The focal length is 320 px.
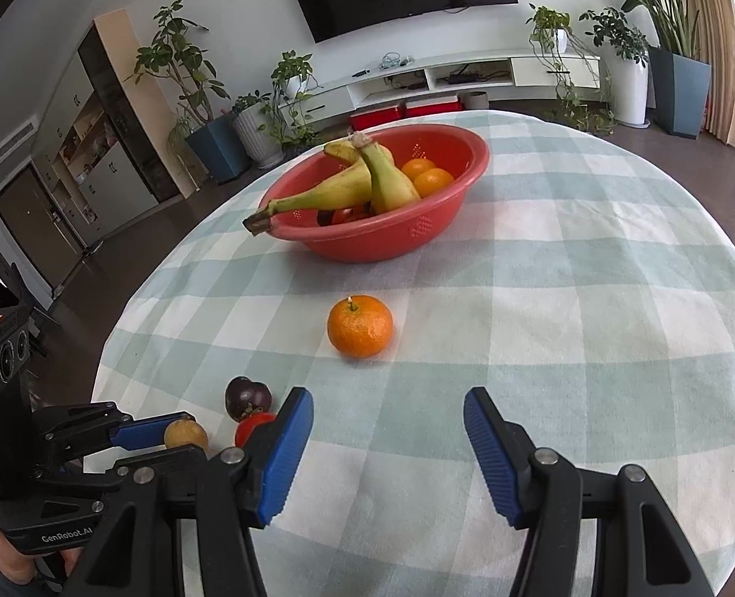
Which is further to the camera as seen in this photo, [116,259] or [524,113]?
[116,259]

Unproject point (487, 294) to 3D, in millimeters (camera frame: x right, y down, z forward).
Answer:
(74, -3, 189)

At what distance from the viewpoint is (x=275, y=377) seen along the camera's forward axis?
0.660 feet

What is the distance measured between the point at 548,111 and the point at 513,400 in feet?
6.840

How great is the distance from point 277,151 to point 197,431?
239.6cm

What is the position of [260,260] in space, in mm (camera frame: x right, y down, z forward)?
(-107, -38, 308)

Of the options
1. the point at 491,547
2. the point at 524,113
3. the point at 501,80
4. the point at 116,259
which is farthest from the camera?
the point at 116,259

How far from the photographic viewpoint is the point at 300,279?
26.4 centimetres

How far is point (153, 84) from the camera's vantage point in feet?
6.650

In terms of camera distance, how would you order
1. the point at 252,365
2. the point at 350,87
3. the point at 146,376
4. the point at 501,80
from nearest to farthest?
the point at 252,365
the point at 146,376
the point at 501,80
the point at 350,87

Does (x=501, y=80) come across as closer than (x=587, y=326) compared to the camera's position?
No

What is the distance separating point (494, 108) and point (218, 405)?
221.7 centimetres

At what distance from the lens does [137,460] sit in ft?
0.392

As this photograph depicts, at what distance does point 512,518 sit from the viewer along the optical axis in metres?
0.059

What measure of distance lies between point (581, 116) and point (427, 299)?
5.914 feet

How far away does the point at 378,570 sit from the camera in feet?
0.340

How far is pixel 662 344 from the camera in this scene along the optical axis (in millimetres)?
121

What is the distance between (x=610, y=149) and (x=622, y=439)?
34.0cm

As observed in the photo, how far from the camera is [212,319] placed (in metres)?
0.269

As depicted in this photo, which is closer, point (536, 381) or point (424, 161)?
point (536, 381)

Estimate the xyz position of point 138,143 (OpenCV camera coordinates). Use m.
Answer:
(-2.301, -1.554, 2.335)

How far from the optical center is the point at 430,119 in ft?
1.521

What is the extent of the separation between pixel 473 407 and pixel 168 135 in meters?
3.279
